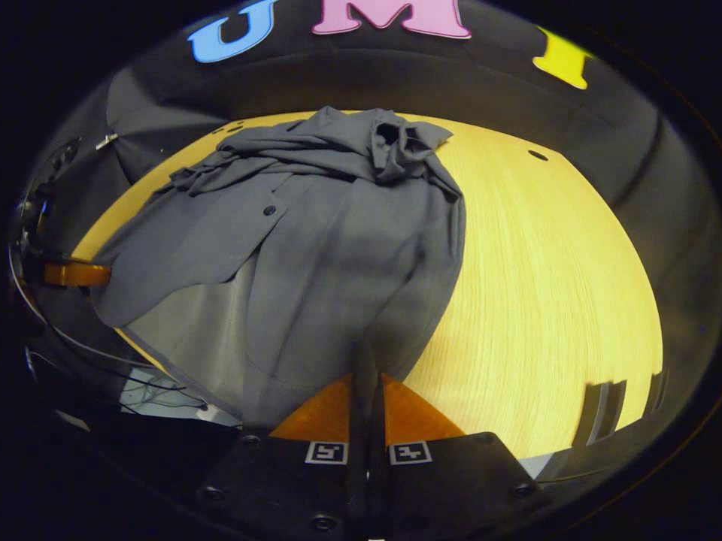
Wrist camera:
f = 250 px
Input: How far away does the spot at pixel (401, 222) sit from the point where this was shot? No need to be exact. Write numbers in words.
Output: Twenty-three centimetres
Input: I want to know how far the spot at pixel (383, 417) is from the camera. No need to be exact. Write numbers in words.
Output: Nine centimetres
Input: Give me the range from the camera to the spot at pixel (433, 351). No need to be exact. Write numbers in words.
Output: Fifteen centimetres
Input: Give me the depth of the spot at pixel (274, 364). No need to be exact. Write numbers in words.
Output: Fourteen centimetres
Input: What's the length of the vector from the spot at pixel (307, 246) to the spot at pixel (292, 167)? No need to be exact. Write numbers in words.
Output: Seventeen centimetres
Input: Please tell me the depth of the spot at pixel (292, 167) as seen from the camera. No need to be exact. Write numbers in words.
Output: Twenty-nine centimetres
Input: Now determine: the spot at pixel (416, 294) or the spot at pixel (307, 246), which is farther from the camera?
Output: The spot at pixel (307, 246)
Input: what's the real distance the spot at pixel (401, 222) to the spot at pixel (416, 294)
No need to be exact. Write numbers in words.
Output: Nine centimetres
